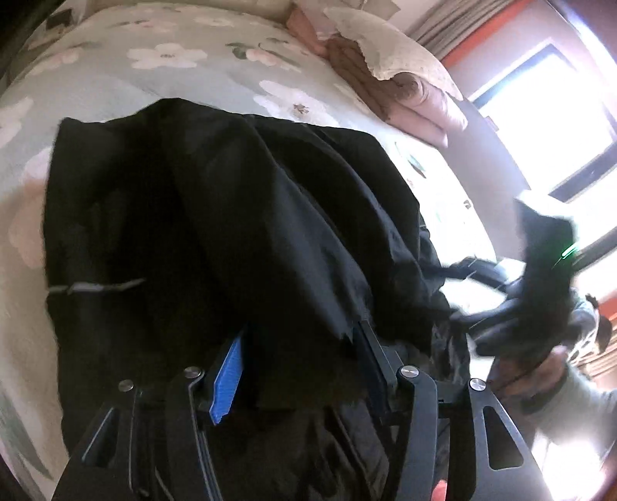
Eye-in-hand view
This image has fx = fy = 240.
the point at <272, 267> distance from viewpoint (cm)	11.2
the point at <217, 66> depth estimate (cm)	36.2
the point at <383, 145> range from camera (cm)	56.7
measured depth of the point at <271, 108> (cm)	37.7
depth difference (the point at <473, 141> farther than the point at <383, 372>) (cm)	119.7
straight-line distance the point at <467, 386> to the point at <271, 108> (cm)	47.2
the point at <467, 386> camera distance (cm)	6.3
